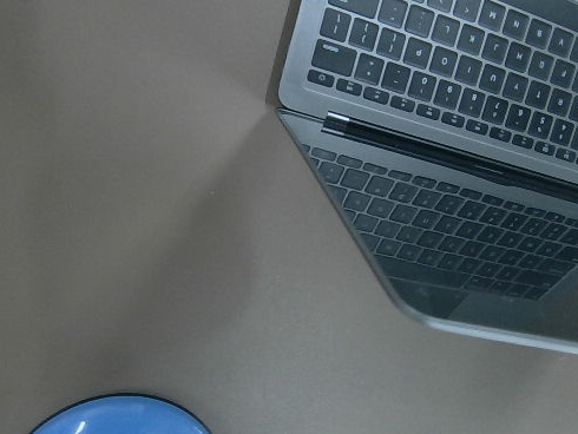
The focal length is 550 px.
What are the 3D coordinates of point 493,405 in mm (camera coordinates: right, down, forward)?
(156, 143, 424)

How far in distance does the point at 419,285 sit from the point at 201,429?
9.43 inches

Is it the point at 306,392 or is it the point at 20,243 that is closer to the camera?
the point at 20,243

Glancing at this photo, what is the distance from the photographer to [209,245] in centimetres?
33.9

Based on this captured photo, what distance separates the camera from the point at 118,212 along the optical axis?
0.319 m

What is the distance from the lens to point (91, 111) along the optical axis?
1.001ft

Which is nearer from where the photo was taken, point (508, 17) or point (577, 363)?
point (508, 17)

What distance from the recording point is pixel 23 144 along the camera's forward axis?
0.298m

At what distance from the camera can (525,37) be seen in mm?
364

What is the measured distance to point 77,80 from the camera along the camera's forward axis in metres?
0.300

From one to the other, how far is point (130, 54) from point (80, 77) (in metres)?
0.030

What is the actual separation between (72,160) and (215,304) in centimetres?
12.2

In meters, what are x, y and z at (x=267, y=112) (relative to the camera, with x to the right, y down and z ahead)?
(-0.013, -0.064, 0.334)

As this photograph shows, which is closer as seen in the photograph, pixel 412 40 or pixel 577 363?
pixel 412 40

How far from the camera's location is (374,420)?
1.300 feet

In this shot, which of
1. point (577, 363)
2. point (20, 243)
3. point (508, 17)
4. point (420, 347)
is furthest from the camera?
point (577, 363)

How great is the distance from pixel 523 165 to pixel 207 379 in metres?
0.257

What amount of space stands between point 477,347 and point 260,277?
177mm

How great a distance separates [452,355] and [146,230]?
238 mm

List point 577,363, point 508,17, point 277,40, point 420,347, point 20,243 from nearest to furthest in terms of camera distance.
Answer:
point 20,243 → point 277,40 → point 508,17 → point 420,347 → point 577,363

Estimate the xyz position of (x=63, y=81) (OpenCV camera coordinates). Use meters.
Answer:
(-0.125, -0.075, 0.298)

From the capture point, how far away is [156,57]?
0.310 meters

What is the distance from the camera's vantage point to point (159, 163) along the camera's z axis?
321 millimetres
